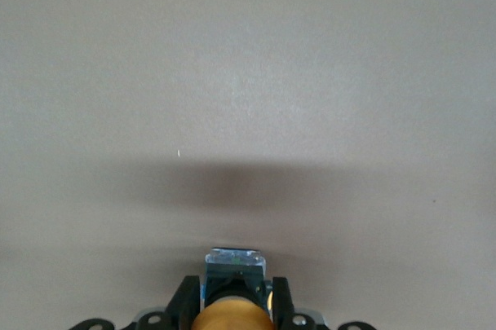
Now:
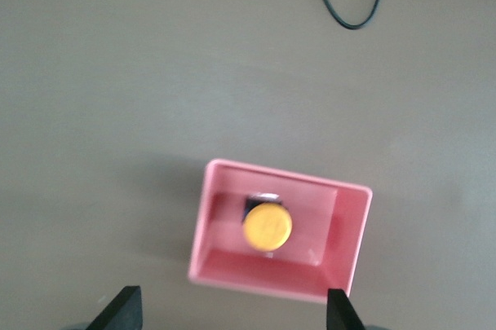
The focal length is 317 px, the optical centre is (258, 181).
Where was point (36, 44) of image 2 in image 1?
out of view
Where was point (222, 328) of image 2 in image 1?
out of view
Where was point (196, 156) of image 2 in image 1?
out of view
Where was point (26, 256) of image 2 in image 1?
[338, 291]
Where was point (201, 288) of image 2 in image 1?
out of view
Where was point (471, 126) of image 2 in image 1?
out of view
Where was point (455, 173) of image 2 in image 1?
out of view
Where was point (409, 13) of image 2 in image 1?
out of view
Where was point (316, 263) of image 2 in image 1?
out of view
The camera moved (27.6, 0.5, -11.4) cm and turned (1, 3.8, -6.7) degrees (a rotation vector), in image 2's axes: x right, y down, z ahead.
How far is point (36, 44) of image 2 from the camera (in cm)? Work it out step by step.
Match in image 1: out of view, so can't triangulate
Depth ~ 30.8 cm
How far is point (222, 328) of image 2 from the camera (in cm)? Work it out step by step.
Match in image 1: out of view, so can't triangulate
Depth ~ 35.3 cm
